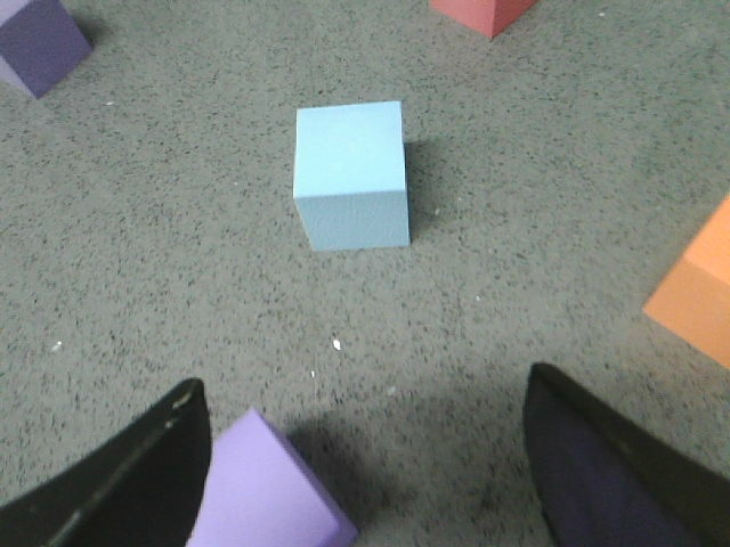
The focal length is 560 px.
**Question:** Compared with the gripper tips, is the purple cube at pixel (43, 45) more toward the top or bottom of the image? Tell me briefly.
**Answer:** The purple cube at pixel (43, 45) is nearer the top of the image than the gripper tips.

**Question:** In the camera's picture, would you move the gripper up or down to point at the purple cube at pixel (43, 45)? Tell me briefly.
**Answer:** Direction: up.

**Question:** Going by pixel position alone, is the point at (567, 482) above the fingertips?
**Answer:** No.

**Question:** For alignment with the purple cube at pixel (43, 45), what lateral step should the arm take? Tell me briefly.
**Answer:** Just about 240 mm left.

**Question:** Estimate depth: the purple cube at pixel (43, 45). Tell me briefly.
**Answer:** 419 mm.

